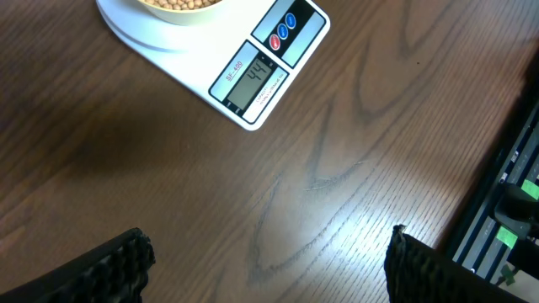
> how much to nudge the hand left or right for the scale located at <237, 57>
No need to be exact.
left 34 mm
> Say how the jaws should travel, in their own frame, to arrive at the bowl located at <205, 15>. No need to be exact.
left 55 mm, then up 74 mm, then forward 182 mm
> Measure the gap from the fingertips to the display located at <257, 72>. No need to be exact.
around 214 mm
